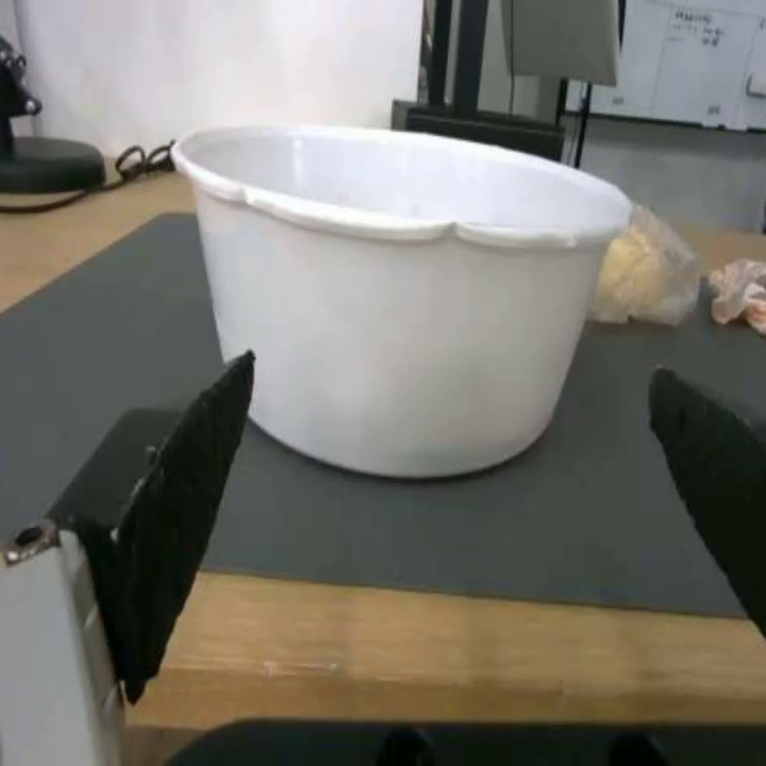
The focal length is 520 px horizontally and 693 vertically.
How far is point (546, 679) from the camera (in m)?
0.164
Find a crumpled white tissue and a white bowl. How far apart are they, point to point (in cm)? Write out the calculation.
Crumpled white tissue: pixel (744, 296), depth ~ 43.8 cm
White bowl: pixel (401, 287), depth ~ 18.6 cm
Difference across the image ~ 29.0 cm
Depth difference = 43.8 - 18.6 = 25.2 cm
Straight-line distance = sqrt(difference across the image**2 + depth difference**2) = sqrt(29.0**2 + 25.2**2) = 38.4 cm
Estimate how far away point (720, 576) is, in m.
0.206
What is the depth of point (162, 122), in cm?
76.3
